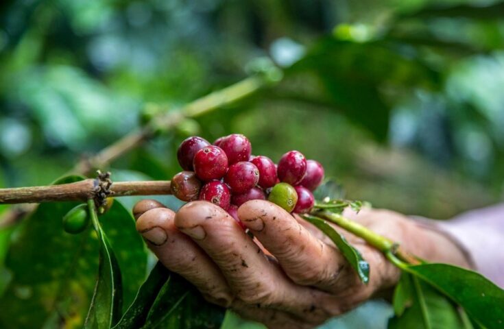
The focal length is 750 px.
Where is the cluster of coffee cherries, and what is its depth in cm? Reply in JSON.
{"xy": [243, 175], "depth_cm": 32.1}
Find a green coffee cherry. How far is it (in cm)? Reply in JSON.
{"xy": [284, 196], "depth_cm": 32.8}
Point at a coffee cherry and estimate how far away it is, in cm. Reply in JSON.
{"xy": [210, 163], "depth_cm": 31.8}
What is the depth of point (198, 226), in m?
0.305
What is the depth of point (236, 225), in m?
0.316
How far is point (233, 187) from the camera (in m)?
0.325
